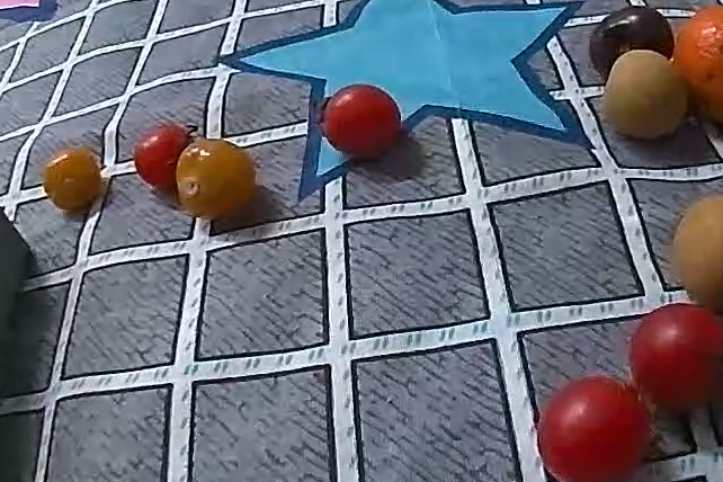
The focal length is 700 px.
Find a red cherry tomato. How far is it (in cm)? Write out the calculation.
Location: (594, 427)
Edges: (537, 432), (650, 432)
Apparent size = 650 − 537 = 113 px
True size ≈ 2.2 cm
Depth = focal length × true size ÷ apparent size = 700 × 2.2 ÷ 113 = 13.6 cm
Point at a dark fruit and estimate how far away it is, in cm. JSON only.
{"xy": [625, 30], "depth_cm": 19.4}
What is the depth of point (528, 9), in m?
0.242
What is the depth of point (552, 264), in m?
0.173
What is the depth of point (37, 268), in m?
0.188
